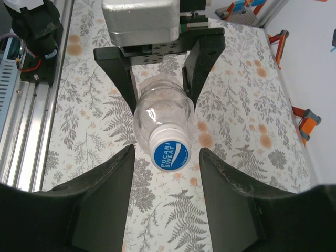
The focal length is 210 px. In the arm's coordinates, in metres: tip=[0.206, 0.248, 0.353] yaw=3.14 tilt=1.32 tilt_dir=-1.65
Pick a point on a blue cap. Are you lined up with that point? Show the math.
Blue cap: at (169, 153)
Where the gripper would land if lowered vertically: (166, 151)
Offset right in the image ≈ 0.000 m
Offset up in the image ≈ -0.003 m
Image right, in the arm's axes = (cos(yaw), sin(yaw)) = (cos(3.14), sin(3.14)) = (-1.000, 0.002)
Image up, in the arm's axes = (-sin(yaw), cos(yaw)) = (-0.002, -1.000)
Move = offset right · image right + offset up · image up = 0.000 · (-1.000, 0.002) + (-0.003) · (-0.002, -1.000) = (0.000, 0.003) m
New position = tip + move = (0.206, 0.248) + (0.000, 0.003) = (0.206, 0.251) m
Length of the move = √(0.000² + 0.003²) = 0.003 m
Lined up (within 0.02 m)? 0.003 < 0.02, so yes
